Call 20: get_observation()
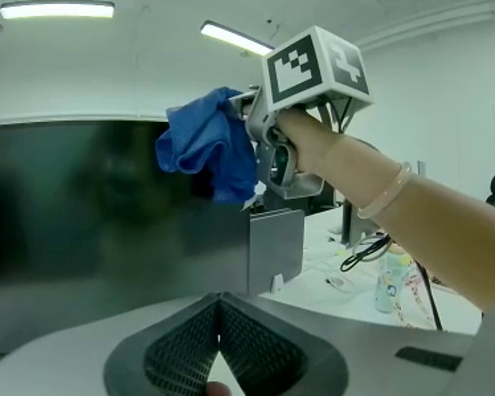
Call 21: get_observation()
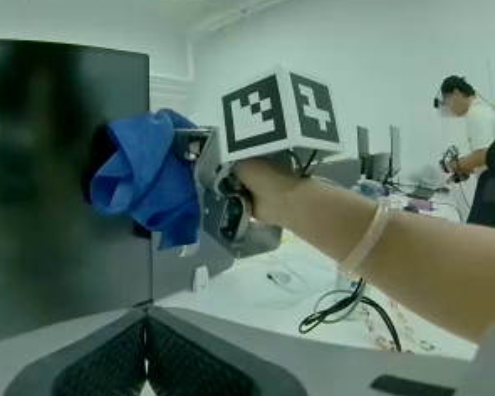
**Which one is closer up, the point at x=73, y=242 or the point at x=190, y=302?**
the point at x=73, y=242

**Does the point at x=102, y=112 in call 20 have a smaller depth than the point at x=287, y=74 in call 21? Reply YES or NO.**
NO

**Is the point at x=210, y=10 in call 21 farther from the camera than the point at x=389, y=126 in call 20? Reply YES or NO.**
YES

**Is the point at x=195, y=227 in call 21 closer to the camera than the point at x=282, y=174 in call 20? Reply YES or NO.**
NO

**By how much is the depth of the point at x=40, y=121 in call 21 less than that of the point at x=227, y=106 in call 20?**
3.1in

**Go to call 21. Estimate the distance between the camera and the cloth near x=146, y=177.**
9.7in

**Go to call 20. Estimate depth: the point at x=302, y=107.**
8.2in

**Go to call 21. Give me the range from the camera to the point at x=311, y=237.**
9.2in

